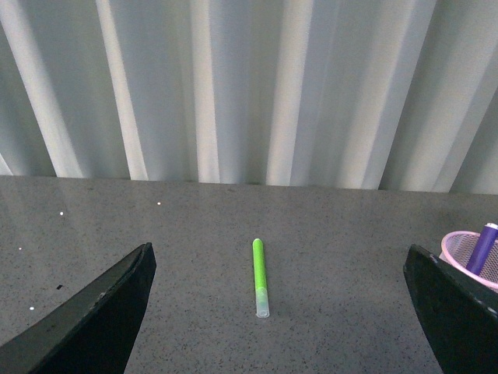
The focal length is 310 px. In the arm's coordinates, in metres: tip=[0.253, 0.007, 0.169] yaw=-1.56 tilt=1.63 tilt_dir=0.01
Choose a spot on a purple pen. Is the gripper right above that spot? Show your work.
Purple pen: pixel (483, 248)
Where the gripper would land: below the picture
Error right in the picture ≈ 0.295 m
Error up in the picture ≈ 0.233 m
Picture right, in the arm's axes = (cos(yaw), sin(yaw)) = (cos(-1.56), sin(-1.56)) = (0.011, -1.000)
Picture up, in the arm's axes = (-sin(yaw), cos(yaw)) = (1.000, 0.011)
Move = error right × picture right + error up × picture up = 0.295 × (0.011, -1.000) + 0.233 × (1.000, 0.011) = (0.236, -0.292) m
Target = tip + move = (0.253, 0.007) + (0.236, -0.292) = (0.489, -0.285) m
Distance to move = √(0.236² + (-0.292)²) = 0.375 m
Lined up (within 0.02 m)? 0.375 ≥ 0.02, so no
